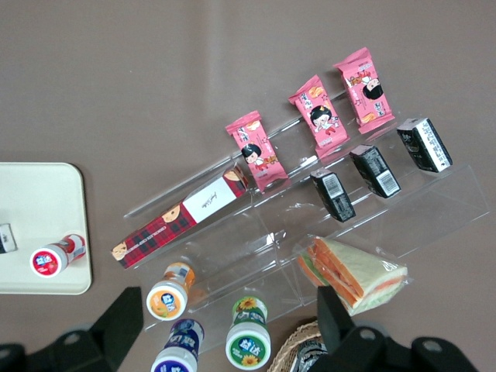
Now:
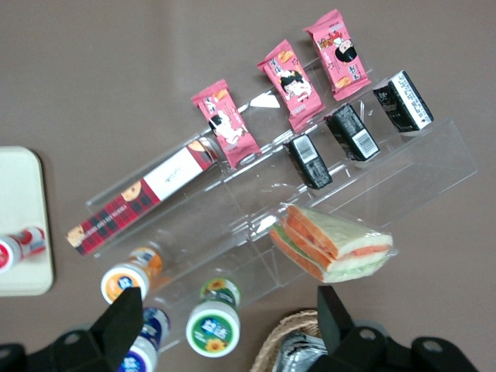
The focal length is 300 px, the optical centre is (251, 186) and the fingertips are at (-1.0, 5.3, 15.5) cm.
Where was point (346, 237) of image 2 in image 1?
[369, 277]
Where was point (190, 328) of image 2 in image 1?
[228, 346]
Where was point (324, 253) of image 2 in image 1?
[350, 291]
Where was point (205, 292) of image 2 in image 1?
[238, 310]
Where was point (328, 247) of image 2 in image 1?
[353, 286]
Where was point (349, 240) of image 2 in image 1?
[372, 280]
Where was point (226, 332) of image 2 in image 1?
[260, 350]
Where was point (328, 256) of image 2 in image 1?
[353, 294]
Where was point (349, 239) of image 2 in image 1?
[372, 278]
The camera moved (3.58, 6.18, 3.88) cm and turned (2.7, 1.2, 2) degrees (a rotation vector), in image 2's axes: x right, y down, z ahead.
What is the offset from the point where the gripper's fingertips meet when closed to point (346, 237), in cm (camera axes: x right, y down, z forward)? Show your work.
In image 1: (369, 277)
Lens distortion: small
Without the rotation = (369, 277) rotated by (-2.7, -1.2, -2) degrees = (367, 288)
Parallax in y = 288 − 237 = 51 px
Pixels from centre = 288 − 186 = 102 px
Depth = (focal length × move down − pixels from centre × move ahead) ÷ parallax = (300 × 6.18 − 102 × 3.88) ÷ 51 = (1854 − 395.76) ÷ 51 = 1458.24 ÷ 51 = 28.6 cm
Right of the camera = (x − centre x) × depth ÷ focal length = (346 − 251) × 28.6 ÷ 300 = 9.1 cm
Down from the camera = (y − centre y) × depth ÷ focal length = (237 − 186) × 28.6 ÷ 300 = 4.9 cm
From the fingertips = (right, down, depth) − fingertips = (9.1, 4.9, 28.6) − (-1.0, 5.3, 15.5) = (10.1, -0.4, 13.1) cm
Between the fingers? no
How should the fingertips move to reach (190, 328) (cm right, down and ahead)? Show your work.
In image 1: (228, 346)
Lens distortion: small
Without the rotation = (228, 346) rotated by (-2.7, -1.2, -2) degrees = (227, 366)
Parallax in y = 366 − 328 = 38 px
Pixels from centre = 366 − 186 = 180 px
Depth = (focal length × move down − pixels from centre × move ahead) ÷ parallax = (300 × 6.18 − 180 × 3.88) ÷ 38 = (1854 − 698.4) ÷ 38 = 1155.6 ÷ 38 = 30.4 cm
Right of the camera ≈ -6.2 cm
Down from the camera ≈ 14.6 cm
From the fingertips = (right, down, depth) − fingertips = (-6.2, 14.6, 30.4) − (-1.0, 5.3, 15.5) = (-5.2, 9.3, 14.9) cm
Between the fingers? no
